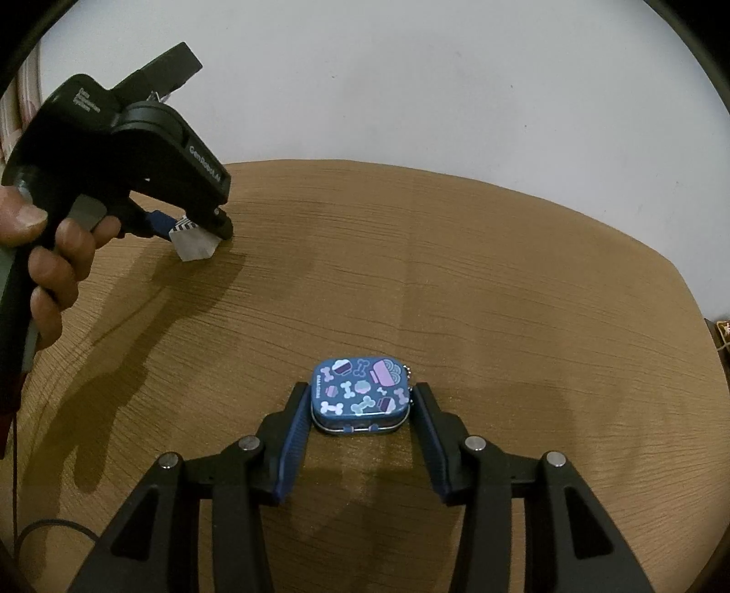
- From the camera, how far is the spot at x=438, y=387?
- 14.4 centimeters.
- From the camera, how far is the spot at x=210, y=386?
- 14.1 centimeters.
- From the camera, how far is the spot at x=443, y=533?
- 9.4 centimeters.
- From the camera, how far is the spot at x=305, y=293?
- 18.7 centimeters.
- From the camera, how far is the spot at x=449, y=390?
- 14.2 centimeters.
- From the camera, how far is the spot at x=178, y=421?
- 12.6 centimeters.
